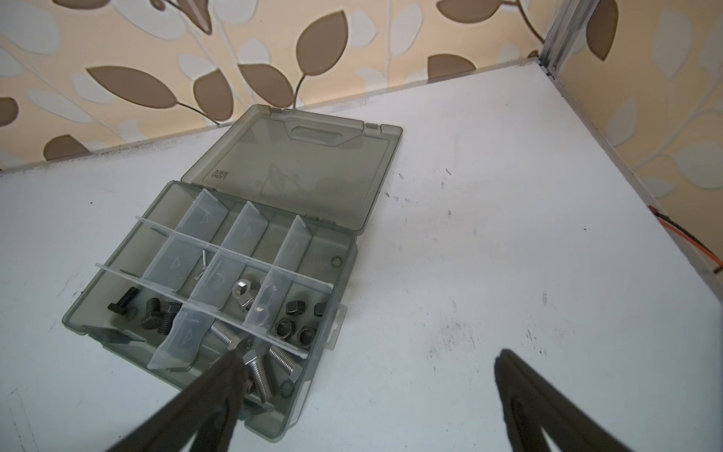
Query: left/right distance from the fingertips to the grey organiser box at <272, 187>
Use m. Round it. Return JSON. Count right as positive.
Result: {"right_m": -0.15}
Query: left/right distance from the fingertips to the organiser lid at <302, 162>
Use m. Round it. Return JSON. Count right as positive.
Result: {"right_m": -0.11}
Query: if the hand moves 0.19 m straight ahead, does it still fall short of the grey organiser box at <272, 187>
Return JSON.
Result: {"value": true}
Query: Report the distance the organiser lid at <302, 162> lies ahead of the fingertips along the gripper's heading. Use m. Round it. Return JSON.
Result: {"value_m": 0.35}
